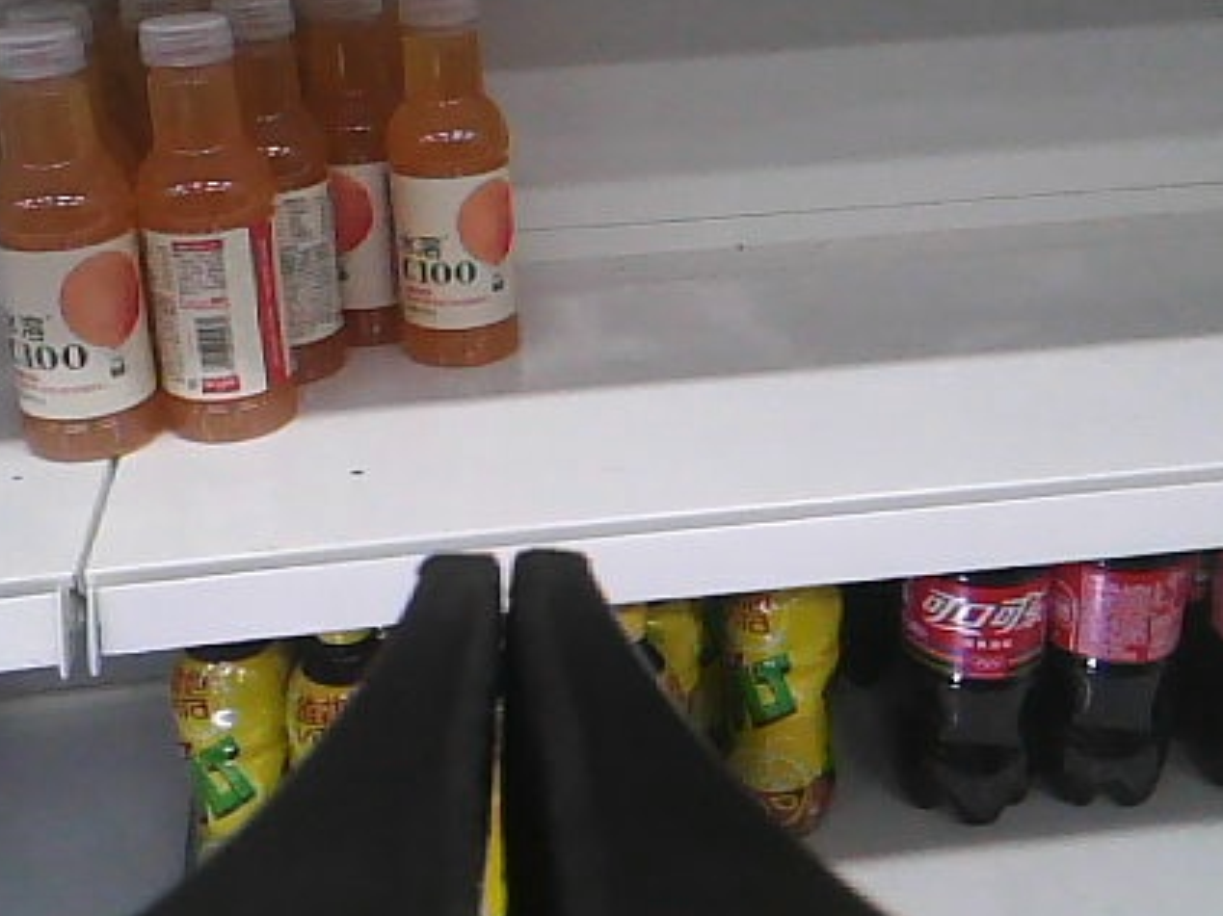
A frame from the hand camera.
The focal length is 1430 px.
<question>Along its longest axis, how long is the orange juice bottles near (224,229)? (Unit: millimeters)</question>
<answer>I'd say 199 mm.</answer>
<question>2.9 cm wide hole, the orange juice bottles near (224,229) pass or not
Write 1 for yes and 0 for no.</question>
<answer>0</answer>
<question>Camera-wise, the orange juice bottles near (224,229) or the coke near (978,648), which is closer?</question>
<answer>The orange juice bottles, it seems.</answer>
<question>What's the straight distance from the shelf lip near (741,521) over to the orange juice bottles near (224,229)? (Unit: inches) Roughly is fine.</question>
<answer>That's roughly 10 in.</answer>
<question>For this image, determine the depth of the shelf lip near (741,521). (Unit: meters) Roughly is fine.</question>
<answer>Close to 0.60 m.</answer>
